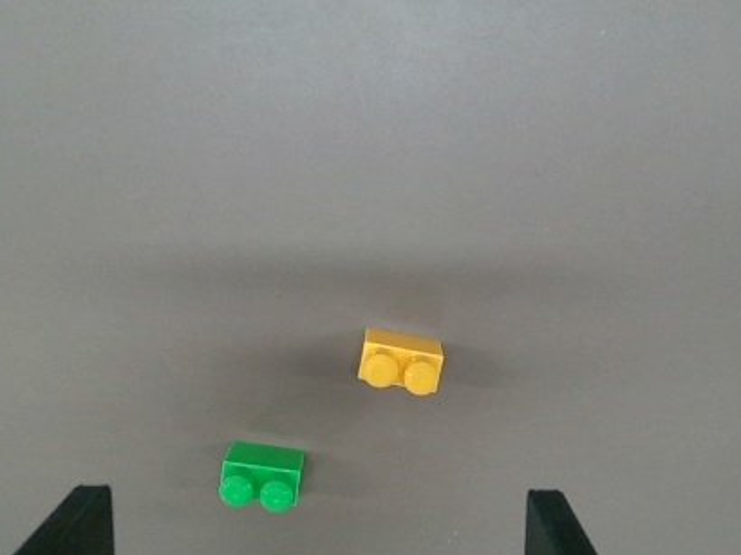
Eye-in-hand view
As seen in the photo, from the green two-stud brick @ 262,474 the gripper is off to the right.
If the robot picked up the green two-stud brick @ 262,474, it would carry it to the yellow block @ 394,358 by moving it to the right in the frame.
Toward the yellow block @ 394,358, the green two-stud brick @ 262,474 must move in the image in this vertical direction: up.
